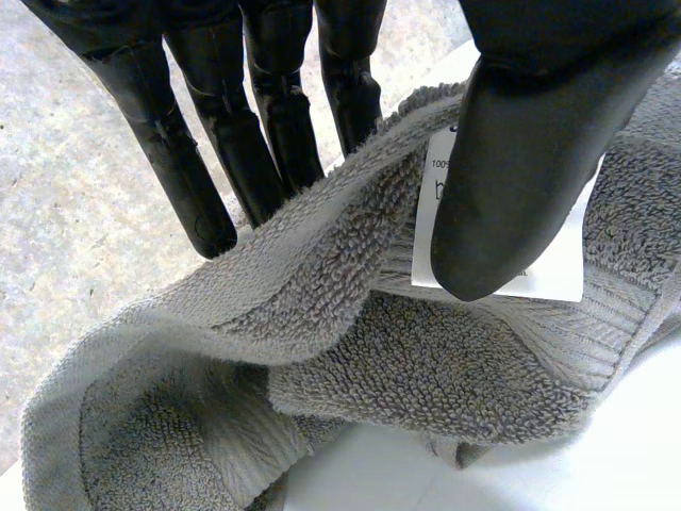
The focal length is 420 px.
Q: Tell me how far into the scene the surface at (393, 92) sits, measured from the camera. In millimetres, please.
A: 839 mm
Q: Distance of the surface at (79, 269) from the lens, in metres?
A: 0.562 m
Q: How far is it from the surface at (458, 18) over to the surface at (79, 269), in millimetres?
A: 907 mm
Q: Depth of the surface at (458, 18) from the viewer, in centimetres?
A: 93.0 cm
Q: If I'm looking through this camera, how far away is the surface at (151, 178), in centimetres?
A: 60.6 cm
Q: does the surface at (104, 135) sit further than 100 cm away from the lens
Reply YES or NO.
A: NO
